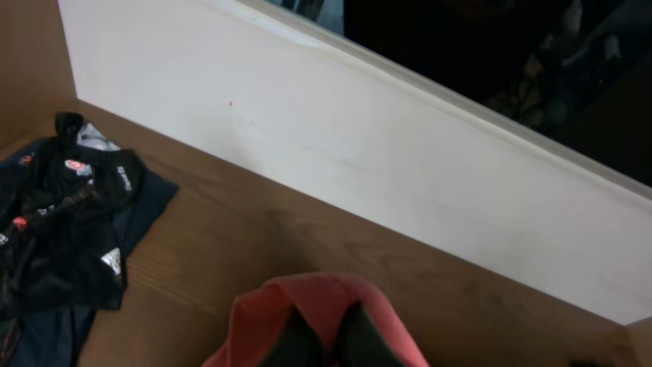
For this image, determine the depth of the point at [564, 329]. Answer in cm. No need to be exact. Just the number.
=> 87
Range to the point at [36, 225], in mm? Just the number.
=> 537
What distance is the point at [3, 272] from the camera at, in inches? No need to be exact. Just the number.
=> 19
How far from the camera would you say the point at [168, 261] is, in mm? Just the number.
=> 618
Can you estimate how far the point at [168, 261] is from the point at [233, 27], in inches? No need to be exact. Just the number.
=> 18
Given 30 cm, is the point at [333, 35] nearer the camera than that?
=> No.
